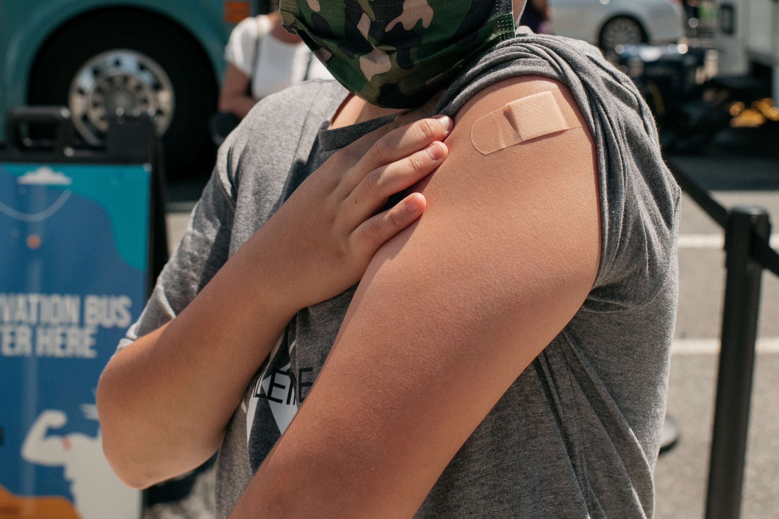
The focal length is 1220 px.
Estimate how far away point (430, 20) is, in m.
1.331
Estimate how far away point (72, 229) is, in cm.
322.8
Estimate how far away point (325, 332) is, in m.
1.421
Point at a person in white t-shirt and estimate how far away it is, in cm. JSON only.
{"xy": [262, 67], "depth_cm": 444.4}
